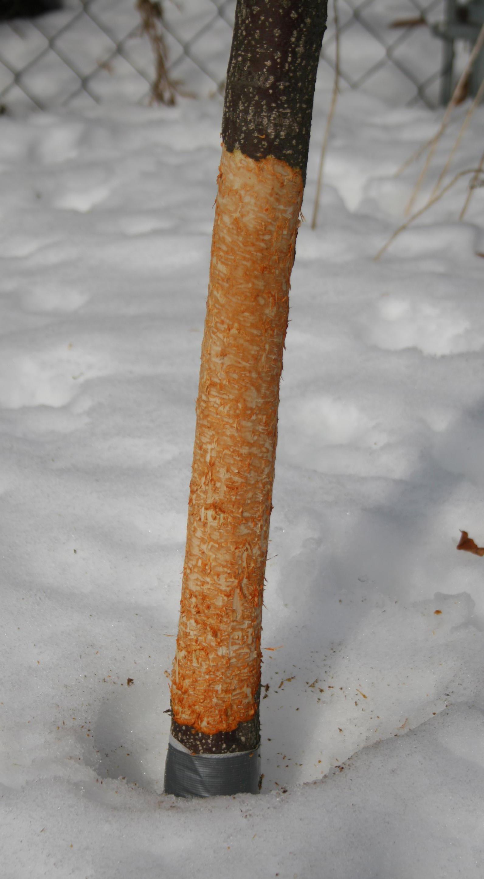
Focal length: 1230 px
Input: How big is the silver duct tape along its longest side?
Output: Approximately 6.5 cm.
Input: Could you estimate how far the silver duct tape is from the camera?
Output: Approximately 83.6 cm.
